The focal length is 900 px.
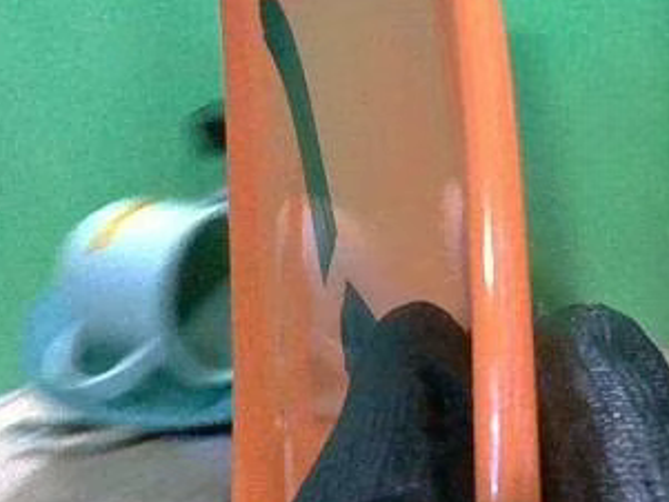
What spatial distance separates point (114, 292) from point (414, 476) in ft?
1.06

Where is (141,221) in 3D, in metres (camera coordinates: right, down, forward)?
(-0.081, -0.013, 0.395)

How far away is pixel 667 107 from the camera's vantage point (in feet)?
1.20

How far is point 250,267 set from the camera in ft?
0.73

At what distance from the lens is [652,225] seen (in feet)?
1.29

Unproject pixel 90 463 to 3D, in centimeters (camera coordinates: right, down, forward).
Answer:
(-13.2, 11.6, 50.3)

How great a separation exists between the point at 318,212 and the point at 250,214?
0.05m

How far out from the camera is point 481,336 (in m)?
0.07

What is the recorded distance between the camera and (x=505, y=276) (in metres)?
0.07

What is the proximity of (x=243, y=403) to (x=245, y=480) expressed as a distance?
20 mm

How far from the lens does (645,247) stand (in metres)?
0.40

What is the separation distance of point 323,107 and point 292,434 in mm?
81

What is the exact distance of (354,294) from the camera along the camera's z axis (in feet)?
0.51

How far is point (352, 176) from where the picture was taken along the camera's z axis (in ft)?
0.50

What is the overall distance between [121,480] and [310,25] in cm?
36.7

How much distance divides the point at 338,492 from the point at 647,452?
0.074 feet

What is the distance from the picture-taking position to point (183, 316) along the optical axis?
1.313ft

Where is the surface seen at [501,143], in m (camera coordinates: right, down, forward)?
(0.014, -0.009, 0.073)
